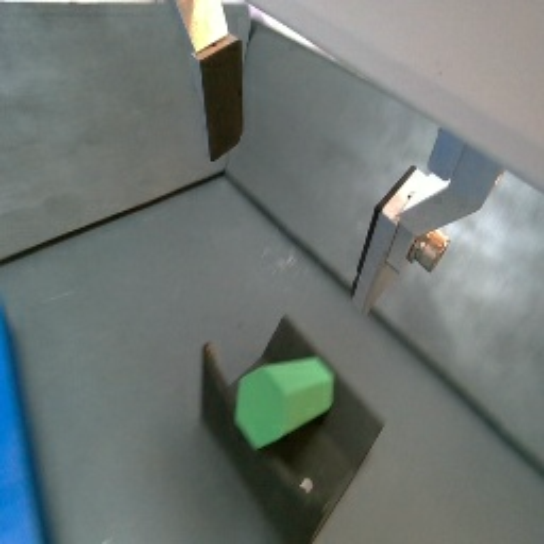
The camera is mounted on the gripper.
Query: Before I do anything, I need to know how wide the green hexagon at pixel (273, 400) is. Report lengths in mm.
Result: 46 mm.
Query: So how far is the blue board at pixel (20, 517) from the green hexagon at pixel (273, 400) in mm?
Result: 156 mm.
